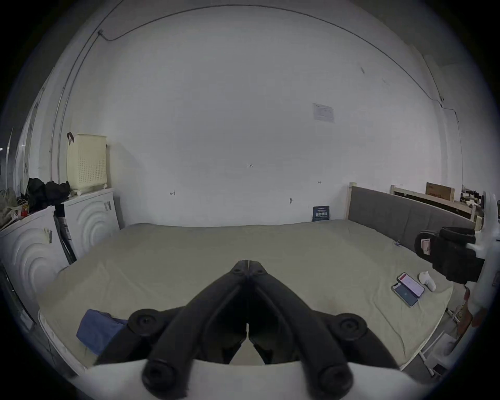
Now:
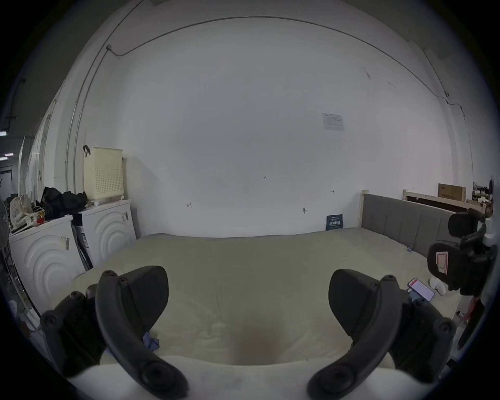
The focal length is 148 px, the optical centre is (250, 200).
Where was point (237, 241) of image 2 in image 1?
[221, 230]
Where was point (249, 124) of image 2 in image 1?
[237, 110]
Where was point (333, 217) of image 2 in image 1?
[320, 208]
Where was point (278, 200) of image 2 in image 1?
[264, 189]
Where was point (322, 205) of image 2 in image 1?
[309, 195]
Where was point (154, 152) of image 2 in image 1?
[138, 138]
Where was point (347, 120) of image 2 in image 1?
[338, 113]
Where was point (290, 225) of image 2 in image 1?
[276, 215]
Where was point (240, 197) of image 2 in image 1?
[225, 185]
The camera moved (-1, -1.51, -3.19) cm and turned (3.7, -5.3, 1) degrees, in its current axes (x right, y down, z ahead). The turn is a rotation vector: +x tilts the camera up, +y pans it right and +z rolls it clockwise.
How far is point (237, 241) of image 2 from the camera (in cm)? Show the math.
Same point in image 1: (221, 230)
Lens distortion: small
With the camera's turn undone = (221, 230) rotated by (-3.7, 5.3, -1) degrees = (235, 240)
Disparity in x = 235 - 237 = -2 px, too small to triangulate
Depth by eye ≈ 106.8 cm
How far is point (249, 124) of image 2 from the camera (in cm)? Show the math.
Same point in image 1: (237, 110)
Lens distortion: too large to triangulate
Depth by eye ≈ 109.7 cm
